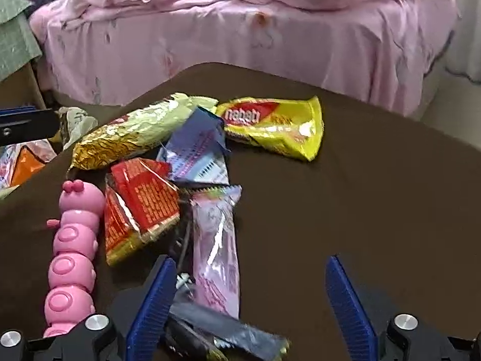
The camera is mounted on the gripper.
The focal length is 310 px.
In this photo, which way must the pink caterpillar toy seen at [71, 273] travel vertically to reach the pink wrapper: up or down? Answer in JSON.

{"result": "up"}

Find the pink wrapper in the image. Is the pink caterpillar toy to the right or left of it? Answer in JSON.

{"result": "left"}

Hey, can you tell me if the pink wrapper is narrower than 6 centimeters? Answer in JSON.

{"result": true}

